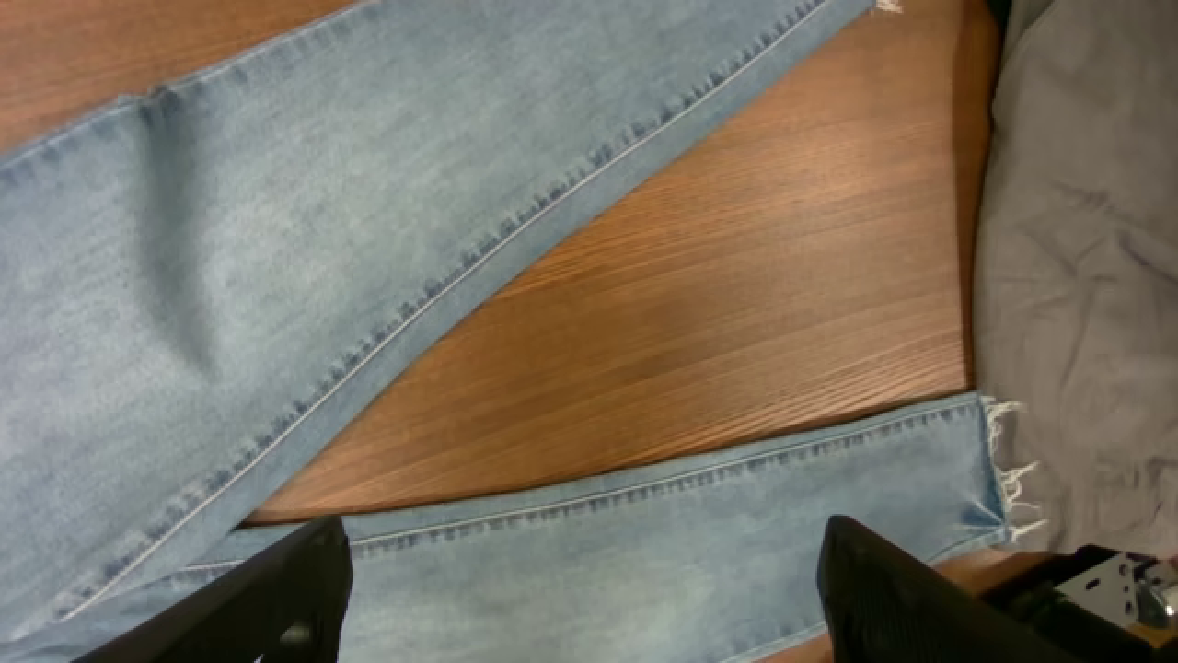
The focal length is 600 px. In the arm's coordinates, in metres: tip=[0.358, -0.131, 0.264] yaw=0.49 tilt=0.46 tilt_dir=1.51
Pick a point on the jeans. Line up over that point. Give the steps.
Jeans: pixel (271, 220)
Where the gripper would land: (475, 356)
Offset right in the picture ≈ -0.112 m
Offset up in the picture ≈ 0.078 m
Picture right, in the arm's axes = (cos(yaw), sin(yaw)) = (cos(0.49), sin(0.49)) = (0.882, 0.471)
Picture up, in the arm's axes = (-sin(yaw), cos(yaw)) = (-0.471, 0.882)
Move = offset right × picture right + offset up × picture up = -0.112 × (0.882, 0.471) + 0.078 × (-0.471, 0.882) = (-0.136, 0.016) m
New position = tip + move = (0.358, -0.131) + (-0.136, 0.016) = (0.222, -0.115) m
Distance to move = √((-0.136)² + 0.016²) = 0.137 m
Already lined up (within 0.02 m)? 0.137 ≥ 0.02, so no
